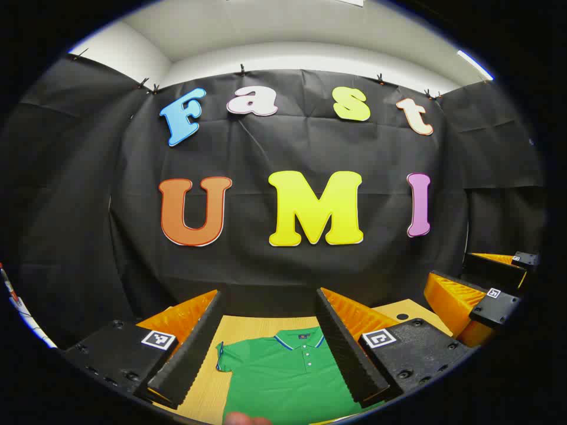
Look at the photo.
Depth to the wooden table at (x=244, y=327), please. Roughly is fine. 553 millimeters
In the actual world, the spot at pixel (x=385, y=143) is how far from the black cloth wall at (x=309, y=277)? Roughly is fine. 728 millimeters
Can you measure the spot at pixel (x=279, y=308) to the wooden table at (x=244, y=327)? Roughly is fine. 160 millimeters
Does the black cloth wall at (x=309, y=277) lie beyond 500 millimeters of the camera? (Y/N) Y
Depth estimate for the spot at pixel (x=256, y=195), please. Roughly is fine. 666 millimeters
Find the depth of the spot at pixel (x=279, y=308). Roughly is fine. 637 millimeters
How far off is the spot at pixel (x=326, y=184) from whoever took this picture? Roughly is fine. 683 millimeters
